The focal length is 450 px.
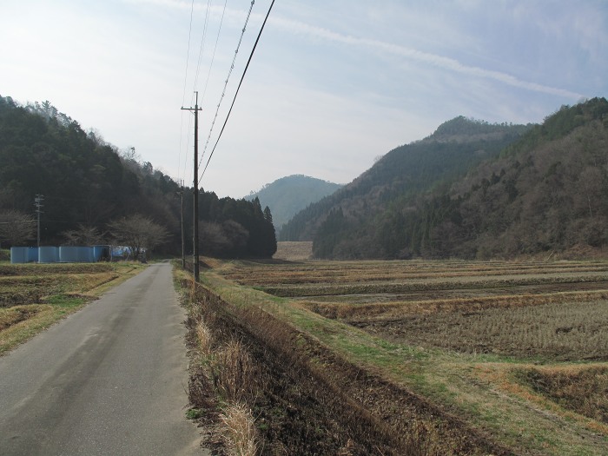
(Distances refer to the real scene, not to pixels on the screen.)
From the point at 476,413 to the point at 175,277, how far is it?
87.5 feet

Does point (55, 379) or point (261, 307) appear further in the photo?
point (261, 307)

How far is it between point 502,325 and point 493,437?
11.3 metres

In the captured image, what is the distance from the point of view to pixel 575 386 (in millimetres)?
10633

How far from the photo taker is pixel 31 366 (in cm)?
832

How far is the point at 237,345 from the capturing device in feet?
24.7

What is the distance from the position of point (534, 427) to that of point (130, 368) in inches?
291

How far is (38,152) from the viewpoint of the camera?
203ft

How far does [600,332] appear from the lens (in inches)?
630

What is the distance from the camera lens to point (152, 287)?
25484 millimetres

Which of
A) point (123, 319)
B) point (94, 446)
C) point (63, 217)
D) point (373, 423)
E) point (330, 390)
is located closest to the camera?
point (94, 446)

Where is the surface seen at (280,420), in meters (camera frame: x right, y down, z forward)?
(-0.30, 2.41, 5.61)

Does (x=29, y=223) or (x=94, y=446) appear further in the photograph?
(x=29, y=223)

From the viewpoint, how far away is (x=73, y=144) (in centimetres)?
7288

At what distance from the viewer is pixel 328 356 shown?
1200 centimetres

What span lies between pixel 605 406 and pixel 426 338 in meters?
6.62

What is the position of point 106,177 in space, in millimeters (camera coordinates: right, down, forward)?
(-34478, -8790, 78188)

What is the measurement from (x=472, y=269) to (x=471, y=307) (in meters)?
31.8

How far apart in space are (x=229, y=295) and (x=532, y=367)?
631 inches

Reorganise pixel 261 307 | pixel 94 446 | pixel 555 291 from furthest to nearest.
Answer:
pixel 555 291, pixel 261 307, pixel 94 446

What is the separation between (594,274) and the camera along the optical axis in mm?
40156

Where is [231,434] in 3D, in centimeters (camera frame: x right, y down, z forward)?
(-83, 236, 511)

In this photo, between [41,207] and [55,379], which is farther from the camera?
[41,207]
